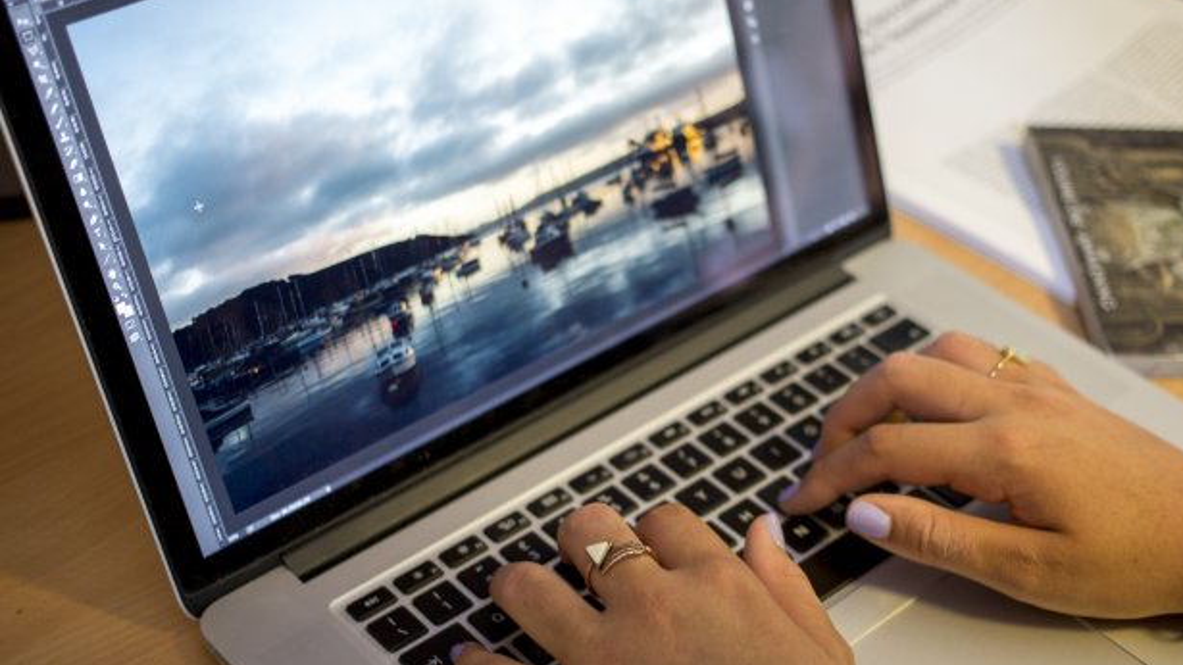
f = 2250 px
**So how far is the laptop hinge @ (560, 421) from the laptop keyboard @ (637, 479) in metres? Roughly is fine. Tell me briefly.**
It's about 0.04 metres.

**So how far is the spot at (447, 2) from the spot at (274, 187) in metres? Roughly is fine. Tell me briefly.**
It's about 0.10 metres.

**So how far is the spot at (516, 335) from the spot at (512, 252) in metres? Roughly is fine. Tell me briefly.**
It's about 0.03 metres.

